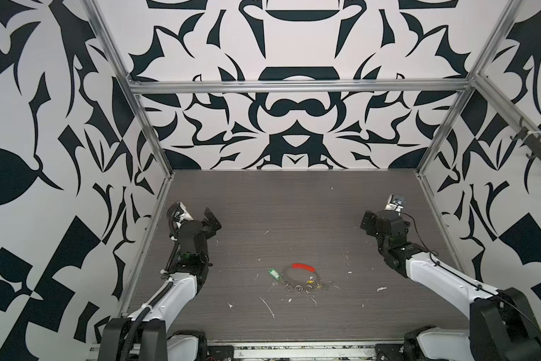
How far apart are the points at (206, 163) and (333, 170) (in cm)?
60.3
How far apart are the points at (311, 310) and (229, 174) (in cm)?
68.5
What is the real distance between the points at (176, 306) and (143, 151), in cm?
75.4
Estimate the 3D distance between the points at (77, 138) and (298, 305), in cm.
80.6
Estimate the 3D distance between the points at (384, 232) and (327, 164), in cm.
61.1
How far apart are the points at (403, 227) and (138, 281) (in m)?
0.868
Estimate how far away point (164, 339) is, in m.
0.449
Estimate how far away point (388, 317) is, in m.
0.835
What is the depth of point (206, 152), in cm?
118.6
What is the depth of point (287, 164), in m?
1.247
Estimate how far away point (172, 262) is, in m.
0.666
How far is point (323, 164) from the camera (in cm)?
125.4
